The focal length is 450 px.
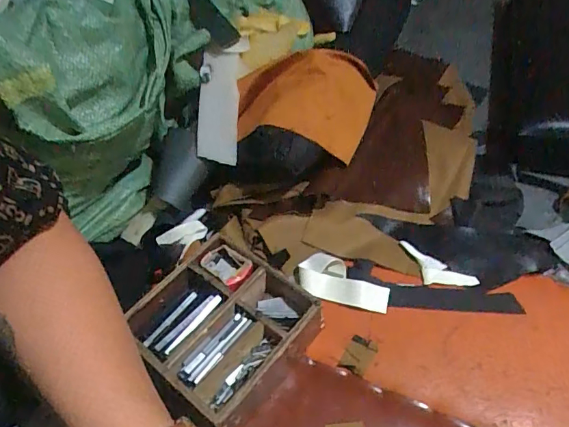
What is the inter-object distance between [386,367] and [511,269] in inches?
11.04

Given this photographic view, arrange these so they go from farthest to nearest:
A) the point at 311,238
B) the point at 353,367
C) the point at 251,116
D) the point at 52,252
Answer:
the point at 251,116 > the point at 311,238 > the point at 353,367 > the point at 52,252

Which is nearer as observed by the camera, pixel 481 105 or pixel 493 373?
pixel 493 373

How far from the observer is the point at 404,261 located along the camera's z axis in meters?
0.765

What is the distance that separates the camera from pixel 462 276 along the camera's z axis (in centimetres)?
74.2

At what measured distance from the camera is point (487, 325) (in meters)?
0.696

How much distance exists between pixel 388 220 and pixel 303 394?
34.2 centimetres

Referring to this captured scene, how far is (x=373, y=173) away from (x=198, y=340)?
1.317ft

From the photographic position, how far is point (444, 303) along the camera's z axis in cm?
71.9

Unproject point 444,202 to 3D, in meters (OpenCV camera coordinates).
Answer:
(0.316, -0.022, 0.884)

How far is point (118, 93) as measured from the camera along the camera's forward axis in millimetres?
623

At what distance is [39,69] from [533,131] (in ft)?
2.815

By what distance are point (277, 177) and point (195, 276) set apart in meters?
0.224

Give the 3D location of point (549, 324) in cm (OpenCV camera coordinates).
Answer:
(41.1, 17.1, 69.3)

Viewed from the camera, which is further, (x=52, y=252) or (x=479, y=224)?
(x=479, y=224)

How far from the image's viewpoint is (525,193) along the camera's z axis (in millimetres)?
846

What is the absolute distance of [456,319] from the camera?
706 millimetres

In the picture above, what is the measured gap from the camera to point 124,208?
80.8cm

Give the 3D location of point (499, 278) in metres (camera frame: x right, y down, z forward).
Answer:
(0.358, 0.108, 0.745)

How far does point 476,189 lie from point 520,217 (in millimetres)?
96

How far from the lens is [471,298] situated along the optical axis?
2.378 ft

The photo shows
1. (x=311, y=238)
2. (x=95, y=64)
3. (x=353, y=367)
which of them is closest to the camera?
(x=95, y=64)
